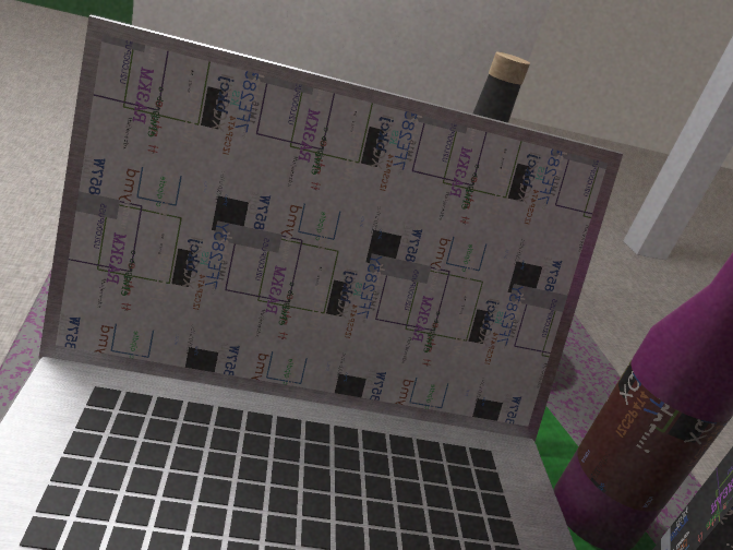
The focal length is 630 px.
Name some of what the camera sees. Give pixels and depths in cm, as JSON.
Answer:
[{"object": "bottle", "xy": [683, 384], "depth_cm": 34.1}, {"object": "laptop", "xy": [288, 319], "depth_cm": 41.2}]

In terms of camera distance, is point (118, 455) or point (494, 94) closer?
point (118, 455)

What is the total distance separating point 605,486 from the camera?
0.38 m

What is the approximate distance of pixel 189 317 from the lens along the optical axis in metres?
0.40

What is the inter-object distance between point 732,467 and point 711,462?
72.07 inches

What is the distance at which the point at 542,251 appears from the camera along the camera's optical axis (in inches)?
16.78

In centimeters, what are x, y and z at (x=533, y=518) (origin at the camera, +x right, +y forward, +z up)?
(10.4, 39.1, -15.2)

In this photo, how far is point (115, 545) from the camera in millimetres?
302

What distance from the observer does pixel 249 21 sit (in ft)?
2.64

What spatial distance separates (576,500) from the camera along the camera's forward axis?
1.321ft

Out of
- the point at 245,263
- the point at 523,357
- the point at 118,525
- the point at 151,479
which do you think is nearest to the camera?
the point at 118,525

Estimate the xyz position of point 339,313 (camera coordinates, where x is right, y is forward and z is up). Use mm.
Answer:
(-18, 416, -26)

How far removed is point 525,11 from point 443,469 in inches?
26.69

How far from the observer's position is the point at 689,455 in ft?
1.18

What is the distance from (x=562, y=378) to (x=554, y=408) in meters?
0.05

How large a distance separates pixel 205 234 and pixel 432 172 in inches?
5.89

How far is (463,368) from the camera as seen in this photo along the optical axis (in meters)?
0.44

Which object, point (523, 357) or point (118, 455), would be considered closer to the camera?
point (118, 455)
